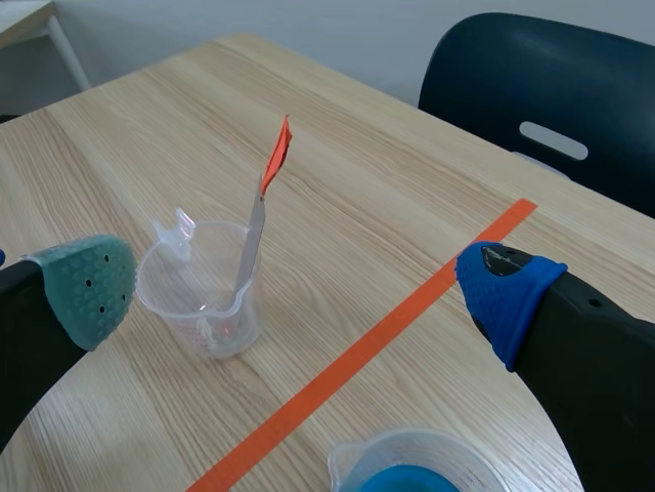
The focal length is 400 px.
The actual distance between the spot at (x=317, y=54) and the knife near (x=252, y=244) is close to 92.4 centimeters.
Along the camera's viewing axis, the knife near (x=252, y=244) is 28.7 centimeters out.
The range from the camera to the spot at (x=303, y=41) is 103.9 centimeters.
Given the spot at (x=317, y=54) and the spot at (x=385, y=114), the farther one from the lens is the spot at (x=317, y=54).
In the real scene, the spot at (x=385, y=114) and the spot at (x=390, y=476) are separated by 46.1 centimeters, point to point.
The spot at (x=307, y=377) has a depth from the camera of 33.1 centimeters.
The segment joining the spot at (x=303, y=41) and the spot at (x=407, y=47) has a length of 27.0 centimeters.
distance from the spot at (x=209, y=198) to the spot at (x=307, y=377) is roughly 25.7 centimeters
